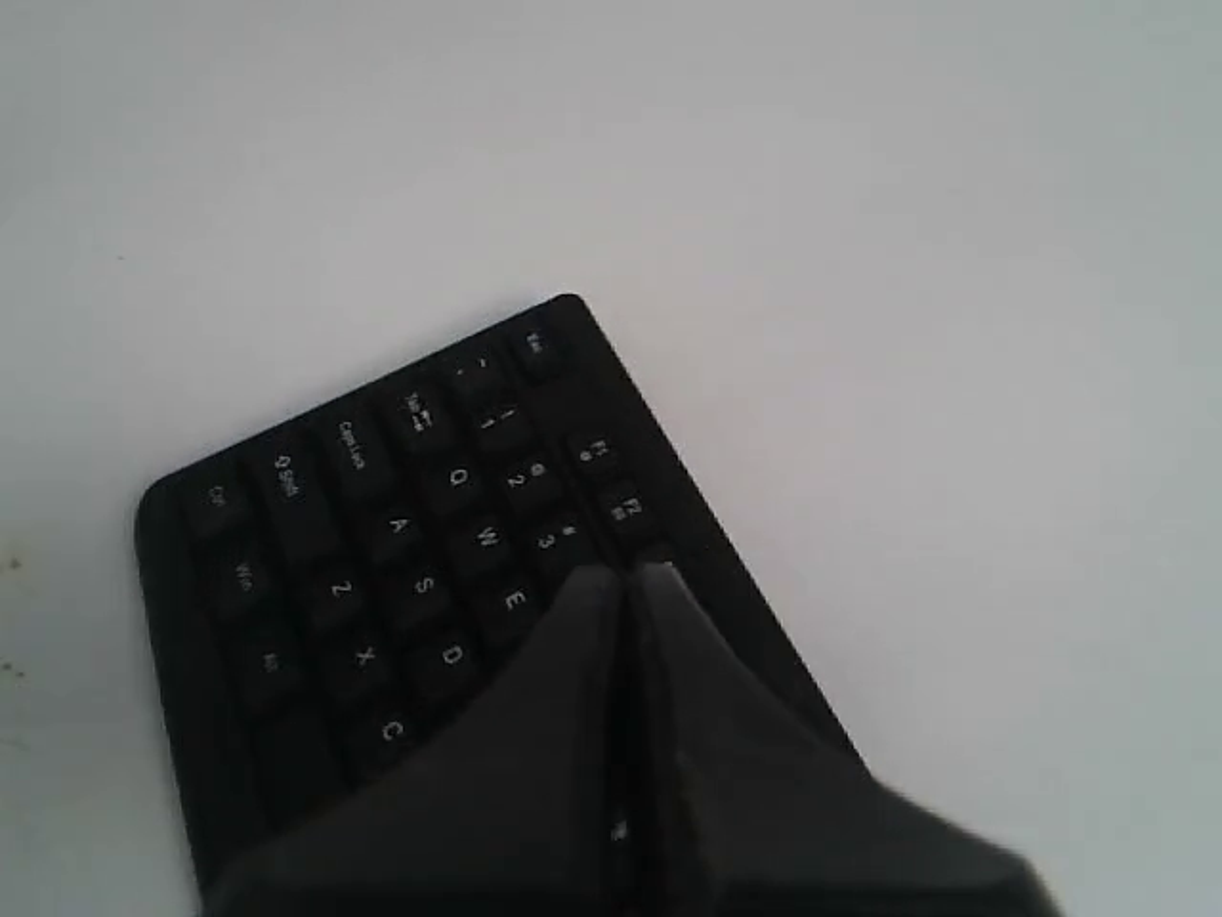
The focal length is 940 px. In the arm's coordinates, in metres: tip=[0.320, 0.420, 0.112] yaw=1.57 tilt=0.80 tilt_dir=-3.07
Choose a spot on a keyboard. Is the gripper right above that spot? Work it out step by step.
Keyboard: at (350, 568)
Where the gripper would land: (643, 775)
Gap right in the picture ≈ -0.076 m
Gap up in the picture ≈ 0.049 m
Picture right, in the arm's axes = (cos(yaw), sin(yaw)) = (cos(1.57), sin(1.57)) = (0.001, 1.000)
Picture up, in the arm's axes = (-sin(yaw), cos(yaw)) = (-1.000, 0.001)
Move = gap right · picture right + gap up · picture up = -0.076 · (0.001, 1.000) + 0.049 · (-1.000, 0.001) = (-0.049, -0.076) m
Target = tip + move = (0.320, 0.420) + (-0.049, -0.076) = (0.271, 0.344) m
Distance to move = √((-0.049)² + (-0.076)²) = 0.090 m
Lined up (within 0.02 m)? 0.090 ≥ 0.02, so no
